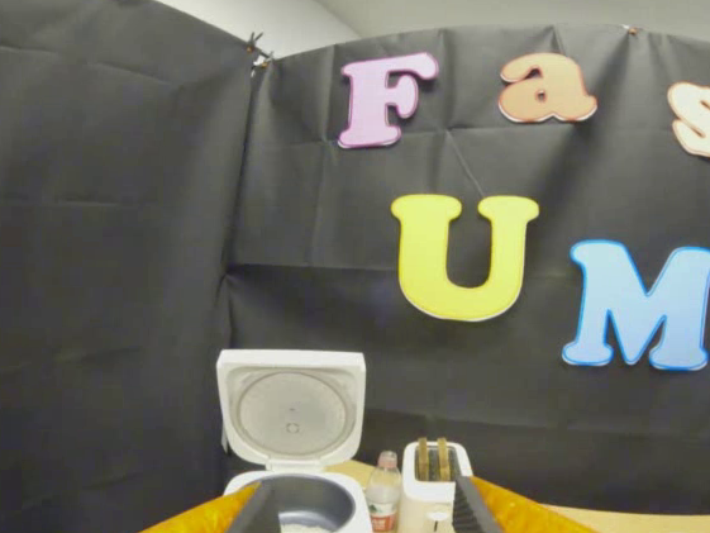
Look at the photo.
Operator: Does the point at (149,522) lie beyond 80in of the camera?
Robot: No
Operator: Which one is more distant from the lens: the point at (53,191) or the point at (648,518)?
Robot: The point at (53,191)
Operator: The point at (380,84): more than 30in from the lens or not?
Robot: Yes
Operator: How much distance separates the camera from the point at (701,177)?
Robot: 26.3in
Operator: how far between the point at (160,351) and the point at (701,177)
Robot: 59.0in
